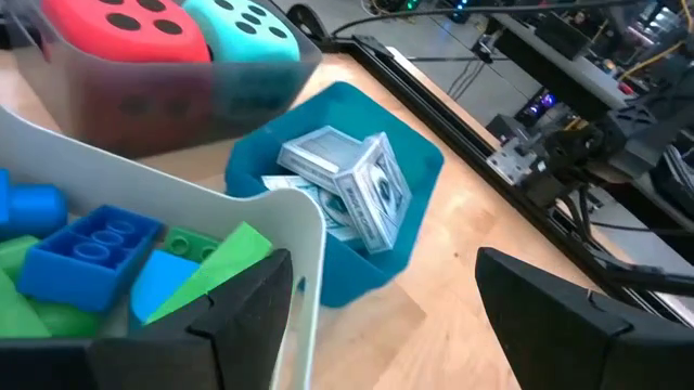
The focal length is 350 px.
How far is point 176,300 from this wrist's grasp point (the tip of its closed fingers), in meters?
0.084

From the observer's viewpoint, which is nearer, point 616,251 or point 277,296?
point 277,296

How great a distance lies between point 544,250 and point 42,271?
1.613 ft

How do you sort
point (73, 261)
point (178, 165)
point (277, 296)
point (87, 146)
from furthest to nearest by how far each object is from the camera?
point (178, 165) → point (87, 146) → point (73, 261) → point (277, 296)

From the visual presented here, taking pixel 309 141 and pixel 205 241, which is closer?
pixel 205 241

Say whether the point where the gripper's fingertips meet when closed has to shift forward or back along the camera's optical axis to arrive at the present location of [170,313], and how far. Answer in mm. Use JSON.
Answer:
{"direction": "back", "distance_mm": 43}

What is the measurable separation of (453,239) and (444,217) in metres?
0.030

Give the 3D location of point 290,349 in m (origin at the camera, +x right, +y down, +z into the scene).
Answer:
(-0.036, 0.092, 0.213)

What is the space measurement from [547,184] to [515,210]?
0.053 metres

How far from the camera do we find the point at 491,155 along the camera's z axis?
54.0 centimetres

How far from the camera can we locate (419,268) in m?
0.316

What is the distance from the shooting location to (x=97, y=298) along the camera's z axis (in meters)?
0.140

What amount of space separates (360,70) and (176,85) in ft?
1.232

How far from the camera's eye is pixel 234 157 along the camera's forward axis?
207 mm

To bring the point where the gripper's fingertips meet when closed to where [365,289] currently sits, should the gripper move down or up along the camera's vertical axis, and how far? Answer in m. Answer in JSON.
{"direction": "down", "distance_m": 0.037}

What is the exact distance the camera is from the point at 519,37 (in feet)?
2.667

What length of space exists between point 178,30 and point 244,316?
0.220 m

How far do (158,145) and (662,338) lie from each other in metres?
0.278

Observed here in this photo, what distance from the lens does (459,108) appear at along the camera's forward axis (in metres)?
0.660

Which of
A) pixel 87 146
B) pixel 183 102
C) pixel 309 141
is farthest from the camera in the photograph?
pixel 309 141

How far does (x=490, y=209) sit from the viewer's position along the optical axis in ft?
1.495

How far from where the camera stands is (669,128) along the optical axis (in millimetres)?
385

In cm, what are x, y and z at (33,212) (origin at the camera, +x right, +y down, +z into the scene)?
(-15.2, 0.7, 16.6)

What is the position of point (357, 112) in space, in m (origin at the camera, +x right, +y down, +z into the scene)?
(0.007, -0.084, 0.343)

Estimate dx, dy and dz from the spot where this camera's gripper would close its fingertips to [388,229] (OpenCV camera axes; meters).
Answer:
(0.018, 0.003, 0.145)

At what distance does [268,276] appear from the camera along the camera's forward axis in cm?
8.4
